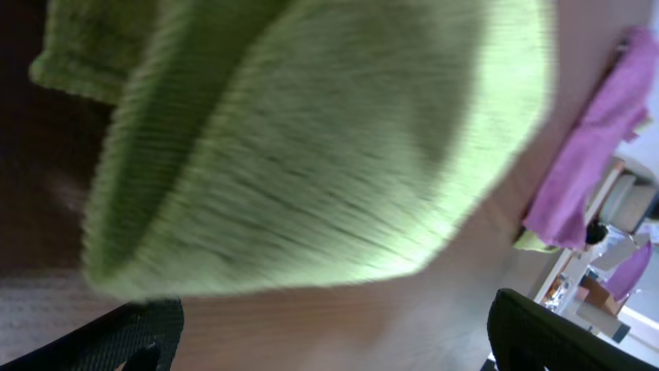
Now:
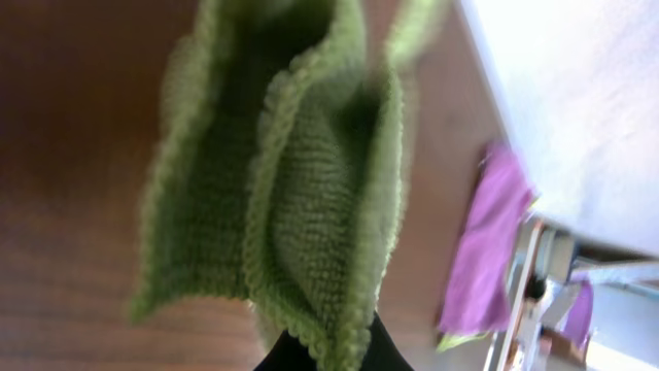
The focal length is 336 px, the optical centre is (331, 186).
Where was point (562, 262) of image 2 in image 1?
[634, 213]
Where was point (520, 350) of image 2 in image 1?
[563, 287]
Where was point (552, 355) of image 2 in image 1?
[586, 302]
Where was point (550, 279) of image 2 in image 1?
[610, 229]
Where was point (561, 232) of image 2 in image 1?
[643, 180]
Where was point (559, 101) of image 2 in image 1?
out of view
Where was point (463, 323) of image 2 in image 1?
[547, 226]
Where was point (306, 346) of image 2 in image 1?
on the gripper
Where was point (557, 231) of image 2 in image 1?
[638, 178]
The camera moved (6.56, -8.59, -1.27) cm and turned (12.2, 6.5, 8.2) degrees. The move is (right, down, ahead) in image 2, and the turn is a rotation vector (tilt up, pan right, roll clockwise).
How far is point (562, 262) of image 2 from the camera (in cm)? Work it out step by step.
Same point in image 1: (634, 213)
Lens distortion: small
Corrected for the turn = (634, 213) rotated by (-12.2, -6.5, -8.2) degrees = (583, 242)
Shift in x = 583 - 562 = 21 px
Pixels from centre = 583 - 331 = 252 px
Depth = (focal length * move right - pixels from centre * move ahead) / shift = (336 * 6.56 - 252 * (-1.27)) / 21 = (2204.16 - (-320.04)) / 21 = 2524.2 / 21 = 120.2 cm
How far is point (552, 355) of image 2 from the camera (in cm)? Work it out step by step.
Same point in image 1: (586, 302)
Lens distortion: small
Corrected for the turn = (586, 302) rotated by (-12.2, -6.5, -8.2) degrees = (568, 339)
Shift in x = 568 - 552 = 16 px
Pixels from centre = 568 - 331 = 237 px
Depth = (focal length * move right - pixels from centre * move ahead) / shift = (336 * 6.56 - 237 * (-1.27)) / 16 = (2204.16 - (-300.99)) / 16 = 2505.15 / 16 = 156.6 cm
